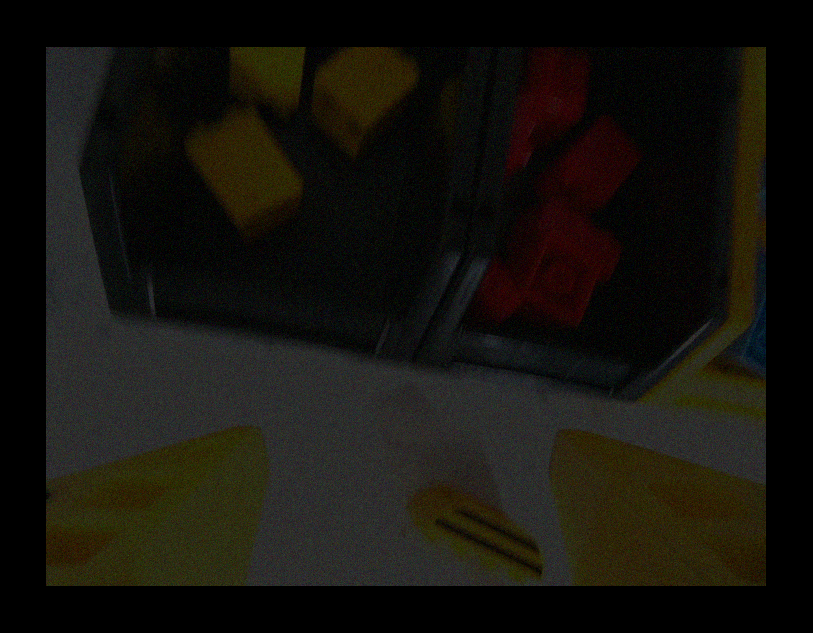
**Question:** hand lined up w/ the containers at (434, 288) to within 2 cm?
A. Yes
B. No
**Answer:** A.

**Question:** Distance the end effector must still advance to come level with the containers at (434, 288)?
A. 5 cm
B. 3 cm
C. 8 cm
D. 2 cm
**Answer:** C.

